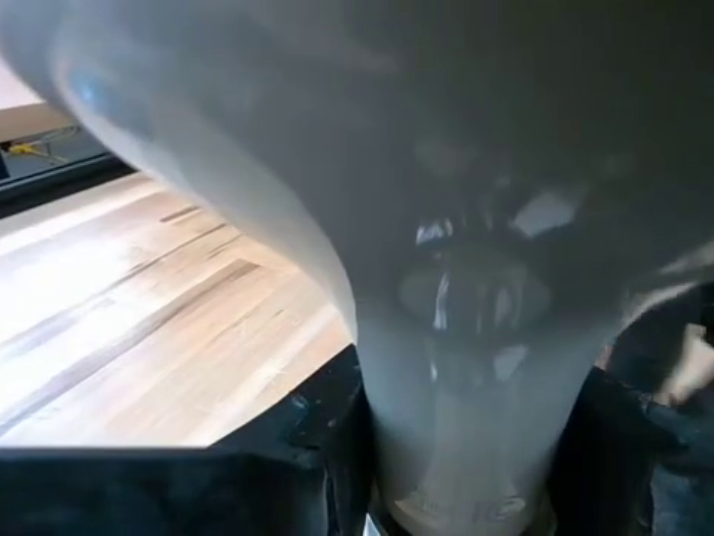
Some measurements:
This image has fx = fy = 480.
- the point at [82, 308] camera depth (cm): 29.0
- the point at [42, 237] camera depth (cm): 31.7
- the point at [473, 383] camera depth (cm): 6.4
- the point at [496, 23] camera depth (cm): 4.3
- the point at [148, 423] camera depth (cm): 21.9
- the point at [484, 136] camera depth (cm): 4.9
